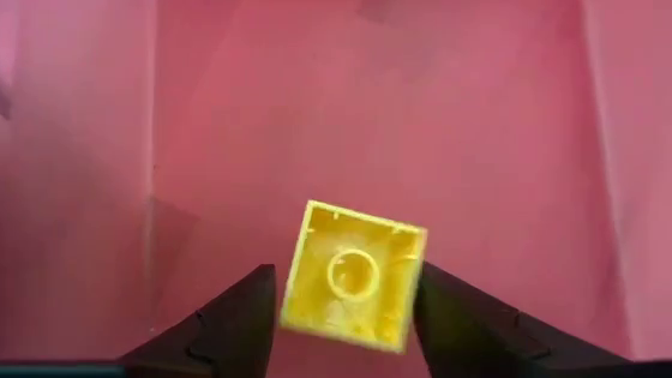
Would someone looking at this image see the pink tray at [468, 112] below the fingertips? No.
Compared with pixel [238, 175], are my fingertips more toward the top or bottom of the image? The fingertips are nearer the bottom of the image than pixel [238, 175].
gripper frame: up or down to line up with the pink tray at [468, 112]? It's up.
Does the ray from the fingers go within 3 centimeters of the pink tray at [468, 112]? No.
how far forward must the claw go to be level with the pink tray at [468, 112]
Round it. I'd say 5 centimeters.
